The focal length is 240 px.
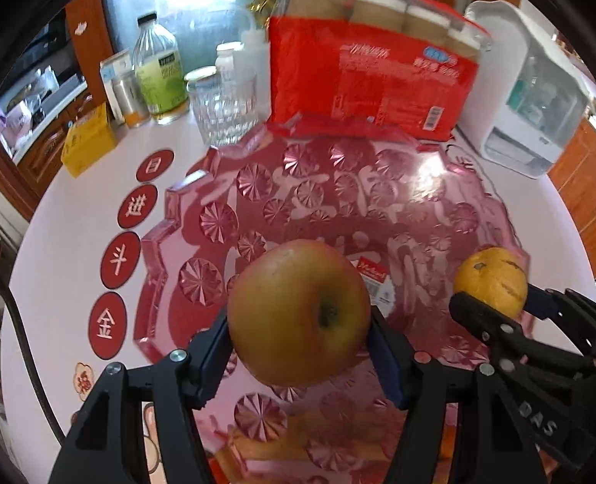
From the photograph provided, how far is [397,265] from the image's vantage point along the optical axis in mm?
190

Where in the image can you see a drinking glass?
(226, 109)

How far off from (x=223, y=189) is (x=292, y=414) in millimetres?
151

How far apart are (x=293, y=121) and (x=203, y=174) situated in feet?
0.29

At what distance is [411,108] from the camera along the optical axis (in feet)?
0.79

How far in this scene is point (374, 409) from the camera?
0.11m

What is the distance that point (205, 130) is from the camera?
252 millimetres

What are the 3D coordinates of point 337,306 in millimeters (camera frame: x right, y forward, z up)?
(15, 88, -25)

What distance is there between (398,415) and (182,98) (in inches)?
17.89

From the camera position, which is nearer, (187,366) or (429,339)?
(187,366)

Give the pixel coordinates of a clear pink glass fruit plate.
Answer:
(176, 205)

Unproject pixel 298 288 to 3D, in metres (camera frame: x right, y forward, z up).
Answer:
(0.000, 0.080, -0.016)

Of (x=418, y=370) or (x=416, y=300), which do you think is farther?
(x=416, y=300)

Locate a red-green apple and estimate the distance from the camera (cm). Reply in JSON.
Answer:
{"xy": [299, 313], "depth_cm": 7.8}

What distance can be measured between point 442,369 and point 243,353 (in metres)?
0.07

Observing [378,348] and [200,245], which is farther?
[200,245]

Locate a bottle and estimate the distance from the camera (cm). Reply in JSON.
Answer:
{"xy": [159, 75], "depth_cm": 23.2}

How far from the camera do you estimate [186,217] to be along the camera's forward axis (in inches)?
5.37

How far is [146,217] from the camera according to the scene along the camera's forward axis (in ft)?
0.69

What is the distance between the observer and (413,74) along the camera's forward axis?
0.20 metres

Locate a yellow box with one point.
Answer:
[88,140]

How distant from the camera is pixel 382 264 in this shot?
0.619ft
